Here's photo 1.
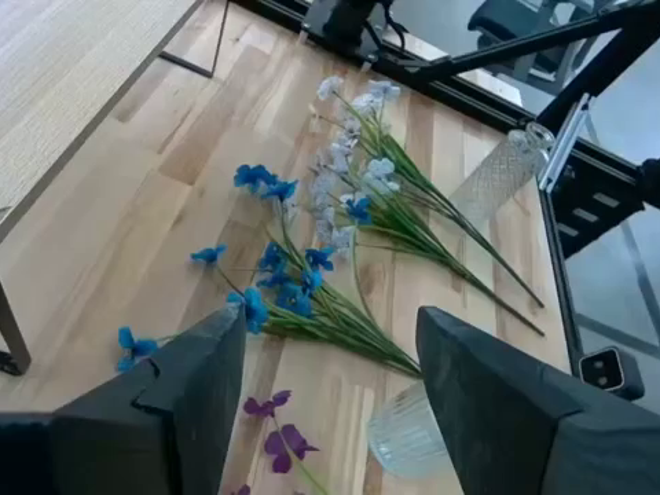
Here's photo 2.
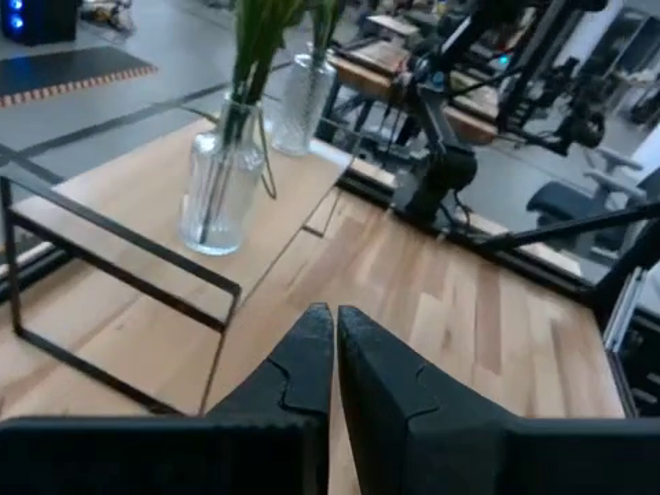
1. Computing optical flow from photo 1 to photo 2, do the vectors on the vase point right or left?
left
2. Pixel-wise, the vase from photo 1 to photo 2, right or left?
left
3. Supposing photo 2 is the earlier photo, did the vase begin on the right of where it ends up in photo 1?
no
